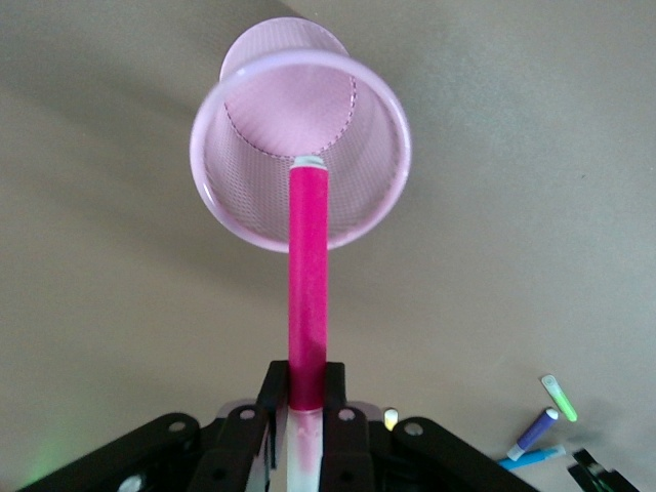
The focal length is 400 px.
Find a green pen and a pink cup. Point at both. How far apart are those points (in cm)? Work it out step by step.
Green pen: at (549, 383), depth ≈ 49.3 cm
Pink cup: at (290, 96), depth ≈ 23.2 cm
Difference in the image plane ≈ 39.3 cm
Depth difference = 49.3 - 23.2 = 26.1 cm
Straight-line distance = sqrt(difference in the image plane^2 + depth difference^2) = sqrt(39.3^2 + 26.1^2) = 47.2 cm
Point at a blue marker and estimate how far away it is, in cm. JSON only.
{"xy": [547, 417], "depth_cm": 54.1}
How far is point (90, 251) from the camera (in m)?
0.283
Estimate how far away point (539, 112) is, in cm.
26.6
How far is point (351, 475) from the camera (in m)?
0.086
